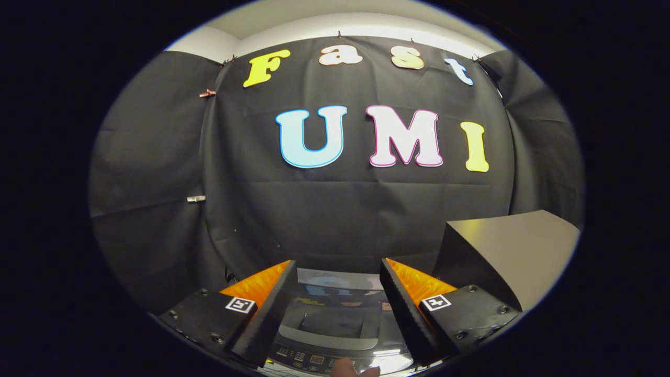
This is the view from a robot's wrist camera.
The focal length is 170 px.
Looking through the camera, the black cloth wall at <324, 209> is about 28 inches away.
From where the picture was taken, the surface at <457, 132> is about 25 inches away.
Measured point to point, the surface at <311, 92> and the black cloth wall at <324, 209> are 25 inches apart.
The surface at <311, 92> is at a depth of 26 inches.
